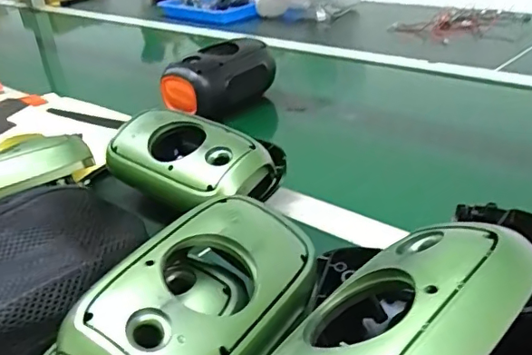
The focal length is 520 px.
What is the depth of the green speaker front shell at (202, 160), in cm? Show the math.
Endpoints: (113, 136), (267, 197)
Real size ~ 14.9 cm
Size in the image = sqrt((267 - 113)**2 + (197 - 136)**2) = 166 px
Depth = focal length * real size / size in the image = 520 * 14.9 / 166 = 46.7 cm
